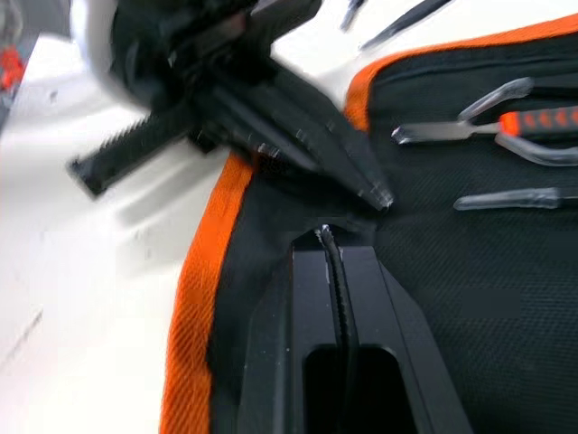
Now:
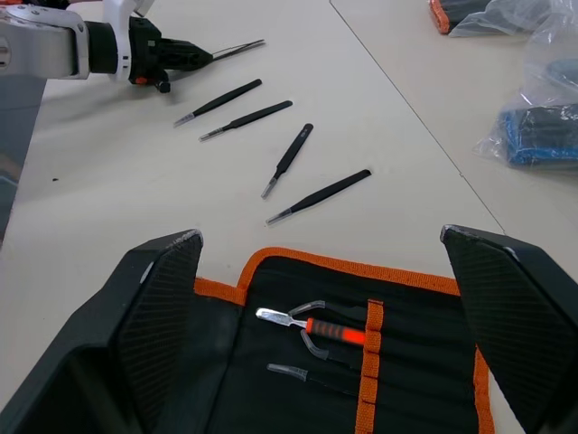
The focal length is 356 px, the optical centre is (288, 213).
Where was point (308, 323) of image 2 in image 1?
[508, 121]
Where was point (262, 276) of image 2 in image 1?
[385, 88]
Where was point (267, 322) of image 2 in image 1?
[424, 142]
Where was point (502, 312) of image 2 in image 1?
on the gripper
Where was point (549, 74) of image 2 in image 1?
out of view
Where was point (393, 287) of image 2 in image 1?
out of view
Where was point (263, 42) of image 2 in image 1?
out of view
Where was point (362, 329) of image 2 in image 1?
out of view
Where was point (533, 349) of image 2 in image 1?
on the gripper
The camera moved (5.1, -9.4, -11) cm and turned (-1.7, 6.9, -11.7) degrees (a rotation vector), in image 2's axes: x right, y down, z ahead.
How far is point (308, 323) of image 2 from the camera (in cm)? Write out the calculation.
In image 1: (508, 121)
Lens distortion: small
Corrected for the turn = (508, 121) rotated by (1.7, -6.9, 11.7) degrees = (468, 156)
Disparity in y = 156 - 323 = -167 px
Pixels from centre = 156 - 213 = -57 px
Depth = (focal length * move down - pixels from centre * move ahead) / disparity = (356 * (-9.4) - (-57) * (-11)) / (-167) = (-3346.4 - 627) / (-167) = -3973.4 / (-167) = 23.8 cm
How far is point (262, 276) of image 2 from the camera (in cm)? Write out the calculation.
In image 1: (385, 88)
Lens distortion: small
Corrected for the turn = (385, 88) rotated by (1.7, -6.9, 11.7) degrees = (365, 98)
Disparity in y = 98 - 276 = -178 px
Pixels from centre = 98 - 213 = -115 px
Depth = (focal length * move down - pixels from centre * move ahead) / disparity = (356 * (-9.4) - (-115) * (-11)) / (-178) = (-3346.4 - 1265) / (-178) = -4611.4 / (-178) = 25.9 cm
